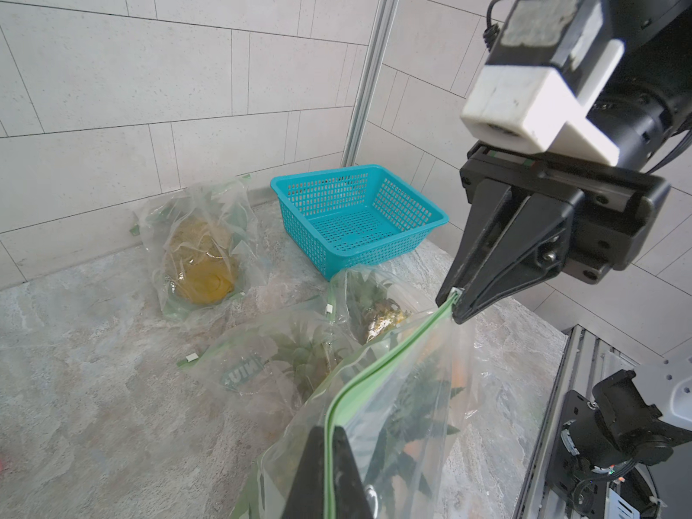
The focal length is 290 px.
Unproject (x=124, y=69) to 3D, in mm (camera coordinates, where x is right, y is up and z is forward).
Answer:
(-319, 256, 410)

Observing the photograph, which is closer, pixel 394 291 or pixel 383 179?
pixel 394 291

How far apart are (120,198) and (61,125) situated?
0.126 m

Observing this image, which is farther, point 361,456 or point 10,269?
point 10,269

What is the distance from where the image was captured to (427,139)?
2.514 ft

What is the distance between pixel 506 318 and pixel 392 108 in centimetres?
56.1

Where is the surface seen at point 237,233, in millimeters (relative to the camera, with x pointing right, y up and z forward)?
(-171, 37, 447)

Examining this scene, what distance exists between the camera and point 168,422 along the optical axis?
0.338 m

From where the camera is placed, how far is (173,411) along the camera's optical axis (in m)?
0.347

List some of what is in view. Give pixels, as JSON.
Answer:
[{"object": "strip", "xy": [385, 360]}]

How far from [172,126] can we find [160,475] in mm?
490

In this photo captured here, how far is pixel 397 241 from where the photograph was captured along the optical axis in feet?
2.011

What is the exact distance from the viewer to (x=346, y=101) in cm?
78.6

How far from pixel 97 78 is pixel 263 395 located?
473mm

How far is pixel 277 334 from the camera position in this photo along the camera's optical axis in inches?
18.27

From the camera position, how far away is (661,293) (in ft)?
1.973

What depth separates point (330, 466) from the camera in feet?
0.236
